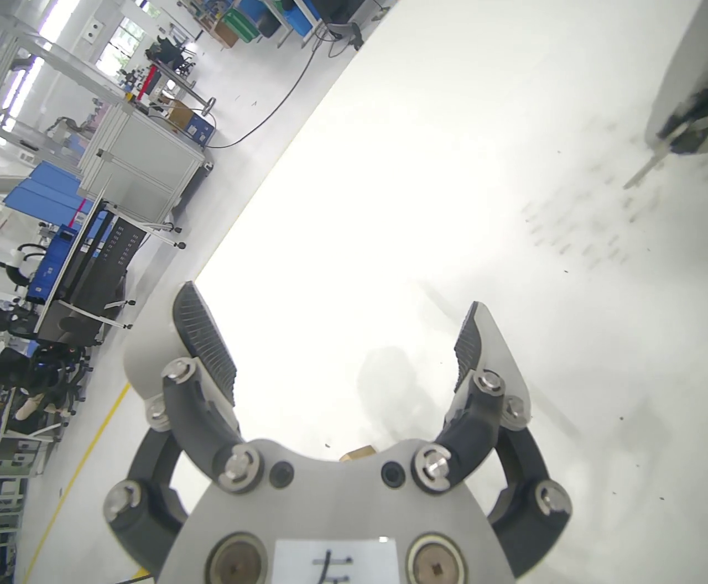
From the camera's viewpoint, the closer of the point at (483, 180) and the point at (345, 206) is the point at (483, 180).
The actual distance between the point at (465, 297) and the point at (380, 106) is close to 25 centimeters.
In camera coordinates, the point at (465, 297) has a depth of 18 centimeters.
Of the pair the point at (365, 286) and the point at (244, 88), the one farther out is the point at (244, 88).
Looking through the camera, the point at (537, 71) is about 20 centimeters away.
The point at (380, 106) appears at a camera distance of 30 centimeters.
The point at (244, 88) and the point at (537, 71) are 408 centimeters apart.
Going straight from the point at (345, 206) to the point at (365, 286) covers 10 centimeters.
